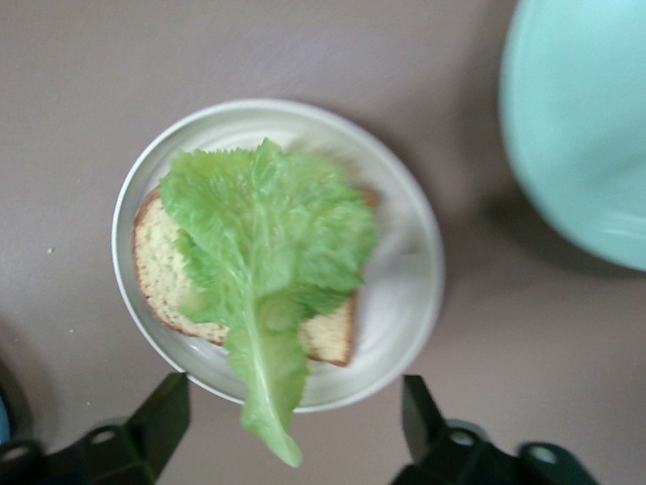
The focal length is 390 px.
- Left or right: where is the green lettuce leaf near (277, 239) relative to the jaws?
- Left.
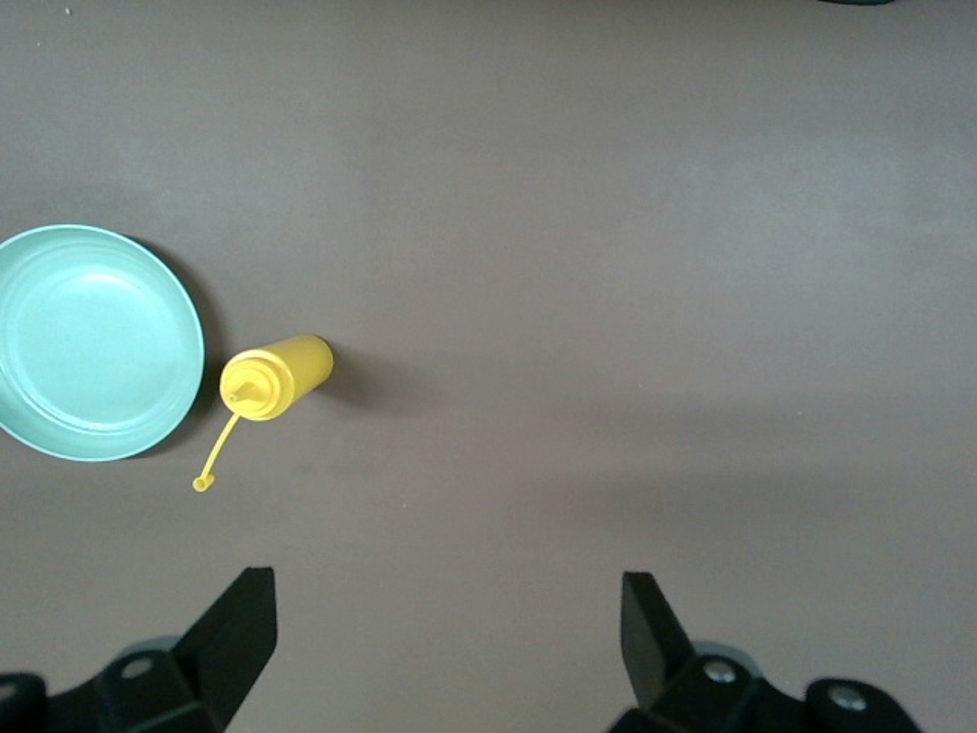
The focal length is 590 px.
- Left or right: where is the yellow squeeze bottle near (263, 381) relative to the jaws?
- Left.
